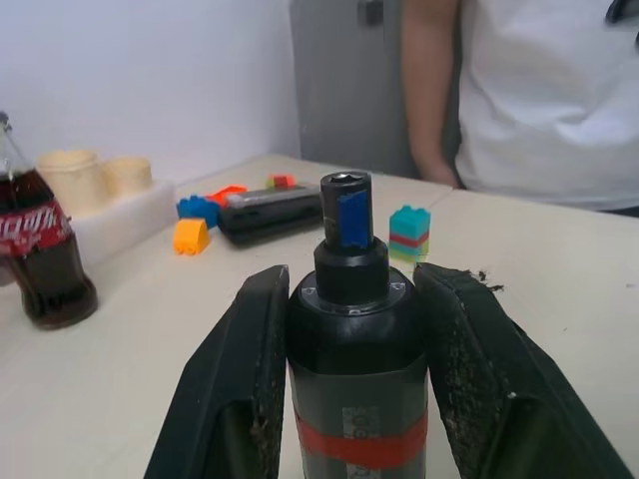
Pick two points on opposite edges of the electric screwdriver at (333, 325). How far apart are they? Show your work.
True span ≈ 2.9 cm
Edges: (288, 325), (419, 325)
Span in pixels = 419 - 288 = 131 px
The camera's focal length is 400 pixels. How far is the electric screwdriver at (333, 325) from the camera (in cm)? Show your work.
Depth = focal length · true span / span in pixels = 400 · 2.9 / 131 = 8.9 cm
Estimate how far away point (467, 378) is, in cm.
6.6
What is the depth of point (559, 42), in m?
0.492
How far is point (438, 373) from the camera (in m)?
0.081
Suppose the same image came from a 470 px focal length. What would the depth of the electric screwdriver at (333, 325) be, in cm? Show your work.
Depth = focal length · true span / span in pixels = 470 · 2.9 / 131 = 10.4 cm
